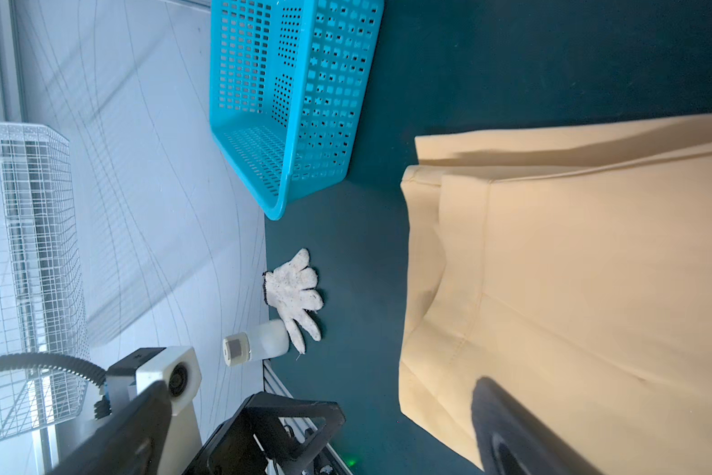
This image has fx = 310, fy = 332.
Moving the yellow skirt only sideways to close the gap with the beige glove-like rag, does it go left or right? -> left
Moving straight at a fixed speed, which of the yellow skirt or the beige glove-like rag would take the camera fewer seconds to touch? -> the yellow skirt
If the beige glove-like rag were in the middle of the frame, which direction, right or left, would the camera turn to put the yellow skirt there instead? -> right
